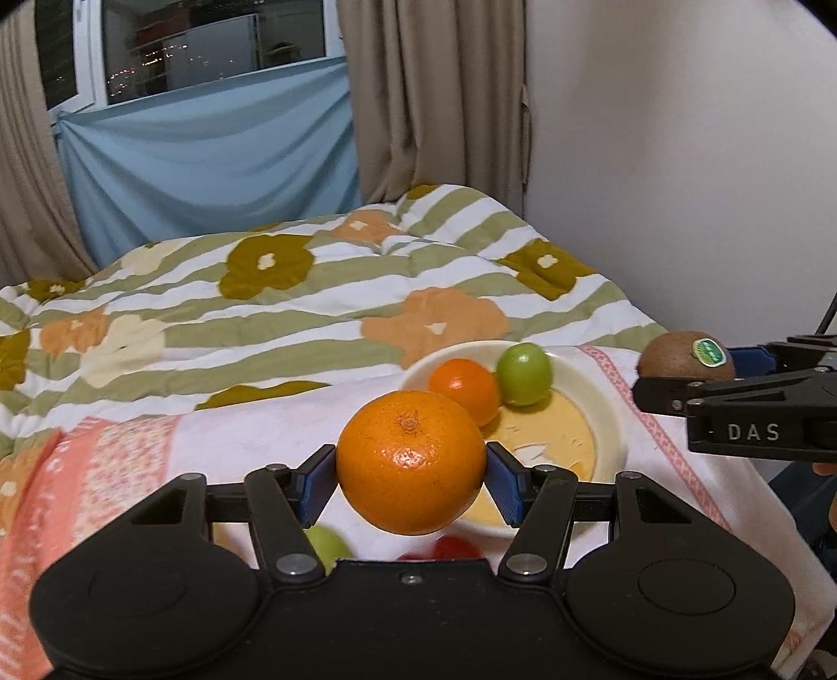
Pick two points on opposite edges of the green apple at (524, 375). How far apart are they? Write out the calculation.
Physical span: about 5.6 cm
Edge pixels: (516, 344), (533, 405)
Span in the image = sqrt((533 - 516)^2 + (405 - 344)^2) = 63 px
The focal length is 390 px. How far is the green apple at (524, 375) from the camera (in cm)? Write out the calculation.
Depth = focal length * physical span / span in the image = 390 * 5.6 / 63 = 34.7 cm
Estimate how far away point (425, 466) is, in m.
0.12
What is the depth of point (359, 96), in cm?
102.1
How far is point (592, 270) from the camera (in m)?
0.82
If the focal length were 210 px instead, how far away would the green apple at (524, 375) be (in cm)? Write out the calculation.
Depth = focal length * physical span / span in the image = 210 * 5.6 / 63 = 18.7 cm
